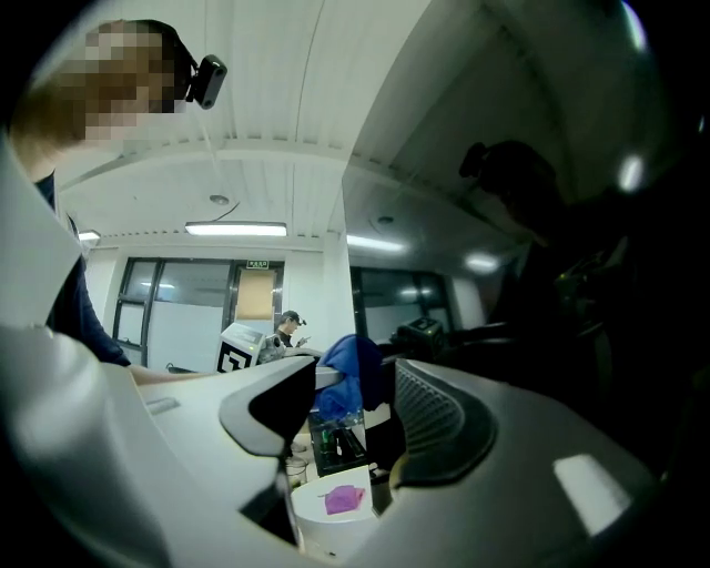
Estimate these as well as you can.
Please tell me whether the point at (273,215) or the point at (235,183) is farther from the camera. point at (273,215)
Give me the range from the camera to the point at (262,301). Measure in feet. 8.1
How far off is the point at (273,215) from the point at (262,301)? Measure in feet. 4.4
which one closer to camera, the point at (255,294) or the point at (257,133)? point at (257,133)
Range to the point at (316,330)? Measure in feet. 7.8
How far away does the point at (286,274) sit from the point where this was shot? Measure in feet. 8.1
